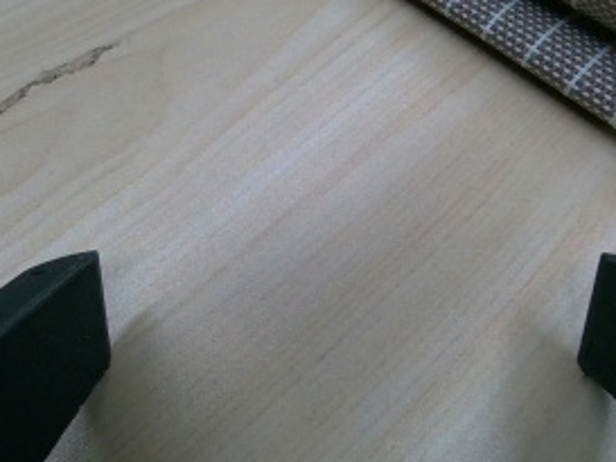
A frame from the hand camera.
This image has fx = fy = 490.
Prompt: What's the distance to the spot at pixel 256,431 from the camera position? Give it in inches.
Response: 3.6 in.

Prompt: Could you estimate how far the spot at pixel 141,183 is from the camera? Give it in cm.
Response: 11.5 cm.

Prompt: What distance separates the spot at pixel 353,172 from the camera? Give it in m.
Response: 0.117 m.

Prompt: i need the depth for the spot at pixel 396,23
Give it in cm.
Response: 14.0 cm.

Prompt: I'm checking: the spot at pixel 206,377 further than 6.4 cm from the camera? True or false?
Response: True.

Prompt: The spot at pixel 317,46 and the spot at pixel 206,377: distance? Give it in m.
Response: 0.092 m.

